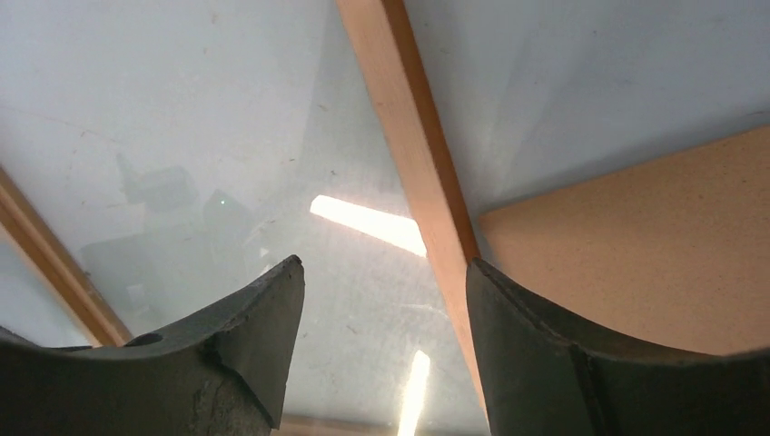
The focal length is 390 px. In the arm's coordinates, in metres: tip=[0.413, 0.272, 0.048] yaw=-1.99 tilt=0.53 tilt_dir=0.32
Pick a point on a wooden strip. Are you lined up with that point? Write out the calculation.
Wooden strip: at (33, 240)
Spot straight below the gripper: (411, 222)
Error right in the image ≈ -0.292 m
Error up in the image ≈ -0.069 m
Image right, in the arm's axes = (cos(yaw), sin(yaw)) = (cos(-1.99), sin(-1.99)) = (-0.407, -0.913)
Image up, in the arm's axes = (-sin(yaw), cos(yaw)) = (0.913, -0.407)
Move = error right · image right + error up · image up = -0.292 · (-0.407, -0.913) + (-0.069) · (0.913, -0.407) = (0.056, 0.295) m
New position = tip + move = (0.413, 0.272) + (0.056, 0.295) = (0.469, 0.567) m
Distance to move = √(0.056² + 0.295²) = 0.300 m
Lined up (within 0.02 m)? 0.300 ≥ 0.02, so no
